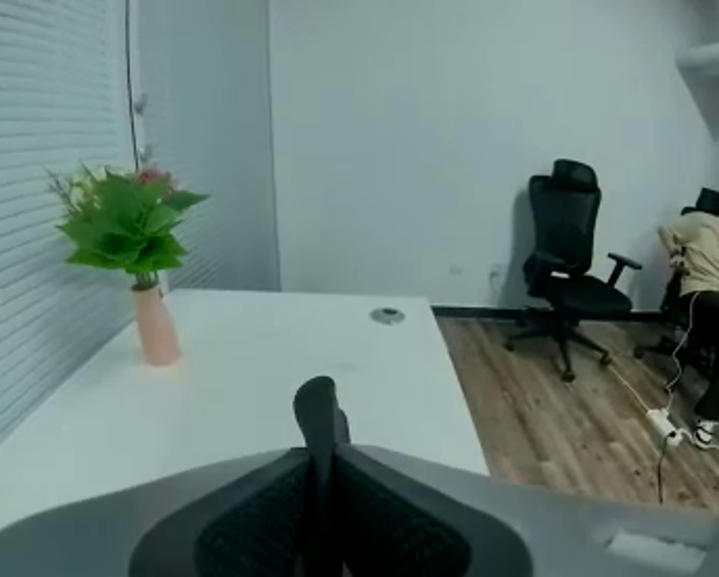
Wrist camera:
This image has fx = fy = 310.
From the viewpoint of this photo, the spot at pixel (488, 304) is 2229mm away.
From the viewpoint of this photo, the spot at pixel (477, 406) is 1473mm away.
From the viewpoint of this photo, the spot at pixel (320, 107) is 1658mm away.
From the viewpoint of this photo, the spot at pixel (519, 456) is 1194mm away.
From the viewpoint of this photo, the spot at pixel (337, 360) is 485mm away.
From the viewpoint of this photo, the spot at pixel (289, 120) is 1668mm away.
